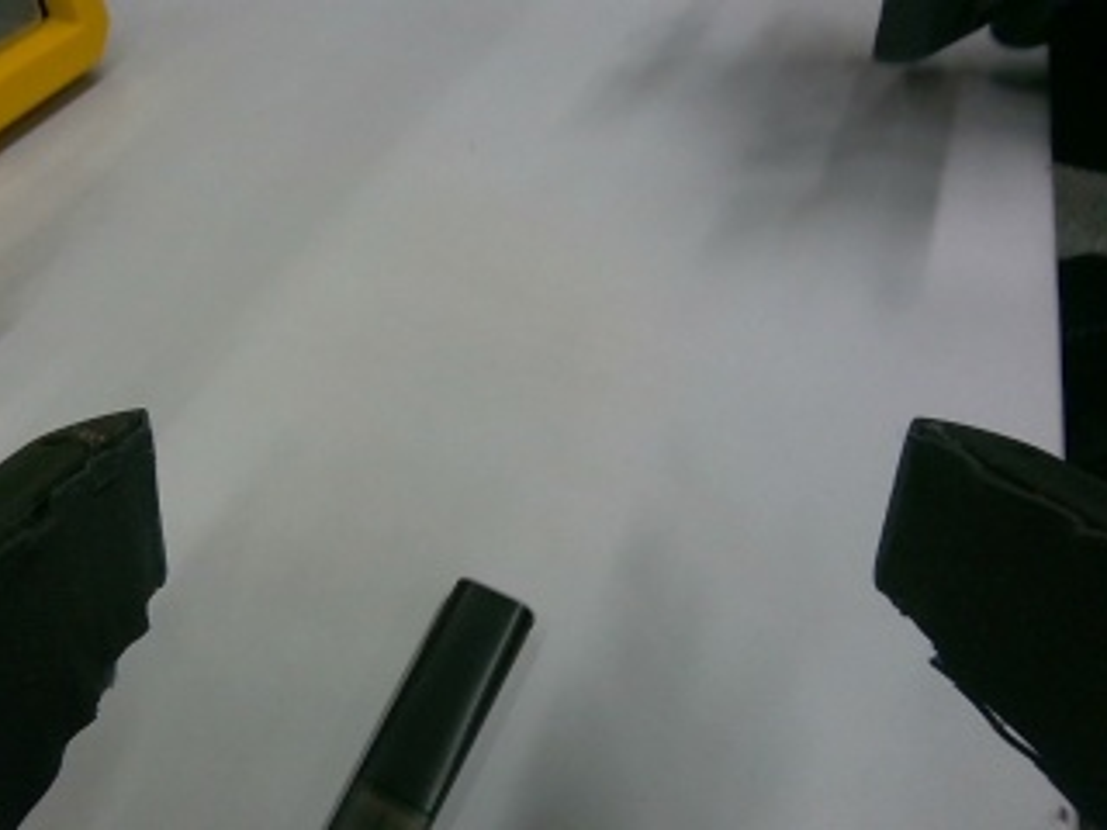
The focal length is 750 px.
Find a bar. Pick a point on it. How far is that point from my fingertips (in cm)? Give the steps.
Where the fingertips would meet: at (513, 465), depth ≈ 11.4 cm
Bar: at (434, 700), depth ≈ 14.8 cm
Ahead = object depth − fingertip depth = 14.8 − 11.4 = 3.4 cm
Right of the fingertips ≈ -1.3 cm
Down from the fingertips ≈ 4.9 cm
Straight-line distance = √(ahead² + right² + down²) = √(3.4² + (-1.3)² + 4.9²) = 6.1 cm
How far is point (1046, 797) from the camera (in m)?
0.147
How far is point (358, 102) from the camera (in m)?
0.295
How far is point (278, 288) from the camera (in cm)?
23.0
